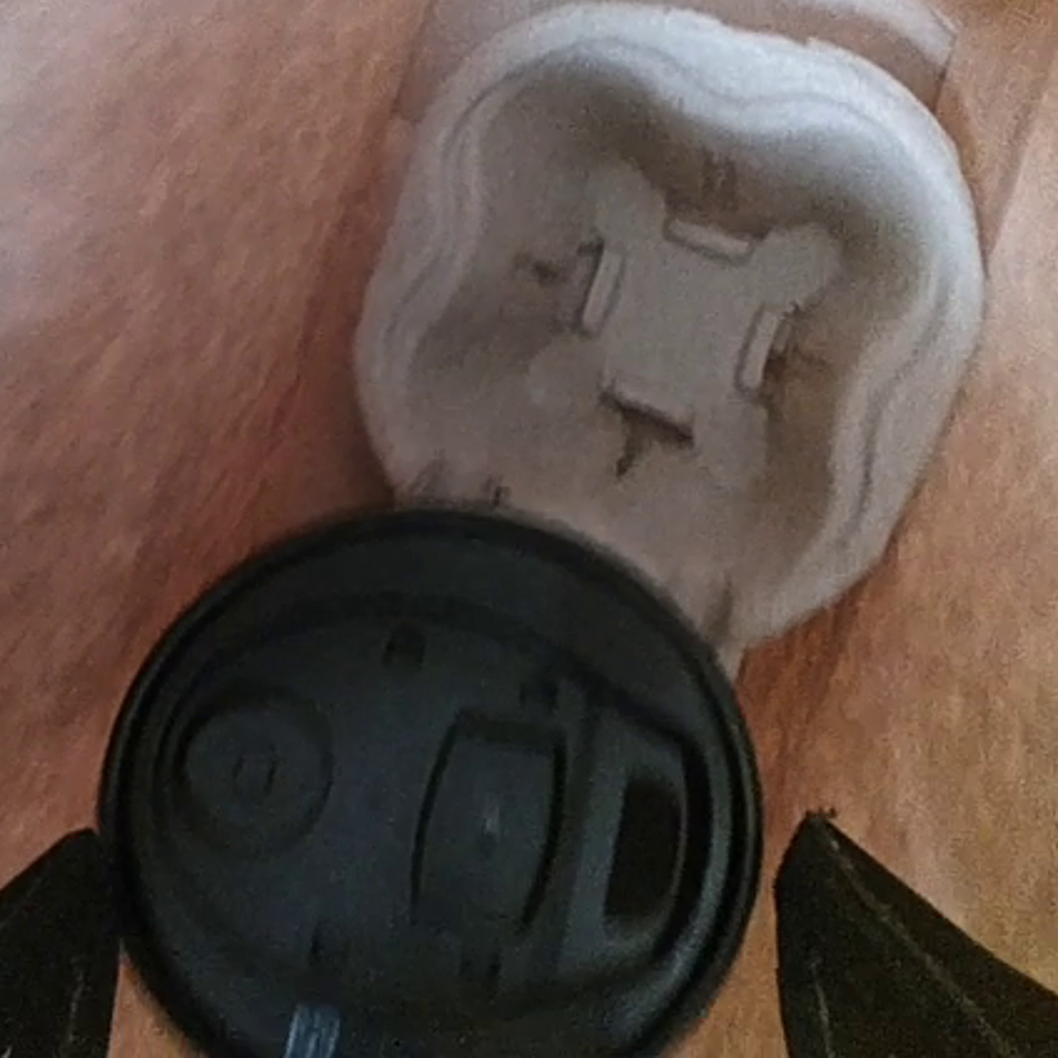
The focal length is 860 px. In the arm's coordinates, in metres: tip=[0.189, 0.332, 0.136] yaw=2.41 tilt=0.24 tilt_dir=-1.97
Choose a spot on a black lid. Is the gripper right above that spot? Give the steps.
Black lid: pixel (427, 807)
Where the gripper would land: (447, 888)
Error right in the picture ≈ -0.001 m
Error up in the picture ≈ 0.016 m
Picture right, in the arm's axes = (cos(yaw), sin(yaw)) = (cos(2.41), sin(2.41)) = (-0.744, 0.668)
Picture up, in the arm's axes = (-sin(yaw), cos(yaw)) = (-0.668, -0.744)
Move = error right · picture right + error up · picture up = -0.001 · (-0.744, 0.668) + 0.016 · (-0.668, -0.744) = (-0.010, -0.013) m
New position = tip + move = (0.189, 0.332) + (-0.010, -0.013) = (0.179, 0.319) m
Length of the move = √((-0.010)² + (-0.013)²) = 0.016 m
Lined up (within 0.02 m)? 0.016 < 0.02, so yes
